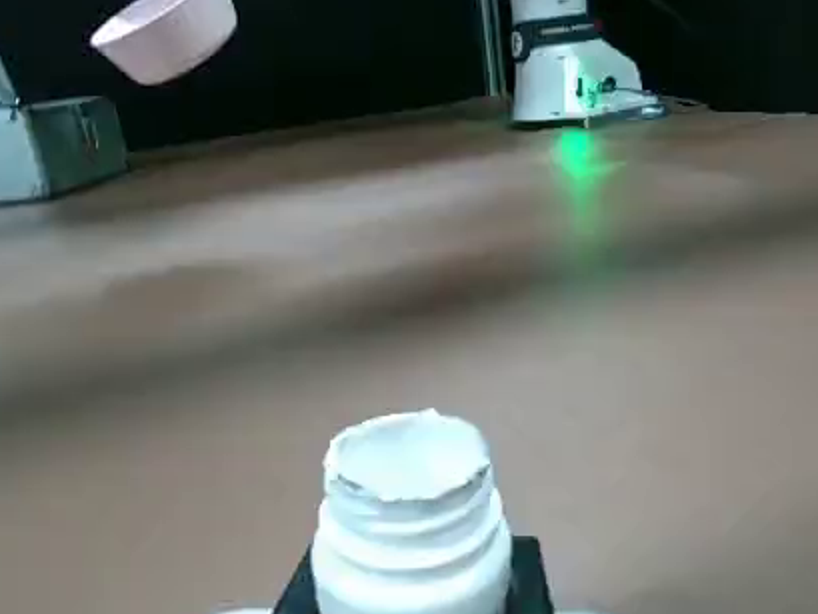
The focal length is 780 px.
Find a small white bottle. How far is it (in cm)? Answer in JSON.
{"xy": [411, 553], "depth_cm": 11.8}
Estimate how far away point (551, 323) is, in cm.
38.8
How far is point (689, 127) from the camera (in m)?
0.95
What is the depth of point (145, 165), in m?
1.30
